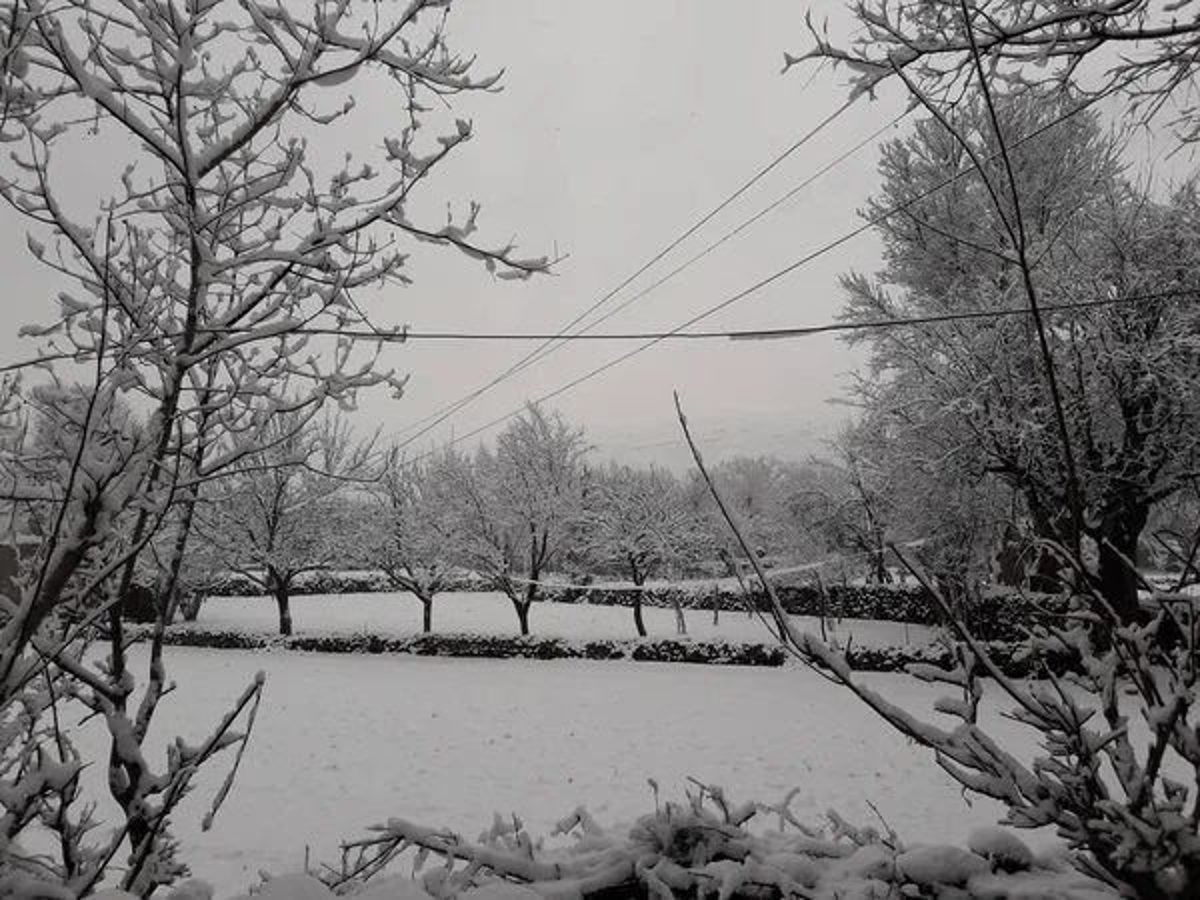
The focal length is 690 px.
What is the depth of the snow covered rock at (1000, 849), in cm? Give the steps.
Edges: (976, 829), (1028, 870)
Actual size ≈ 15.6 cm
Apparent size = √((1028 - 976)² + (870 - 829)²) = 66 px
Distance from the camera = focal length · actual size / apparent size = 690 · 15.6 / 66 = 163.1 cm
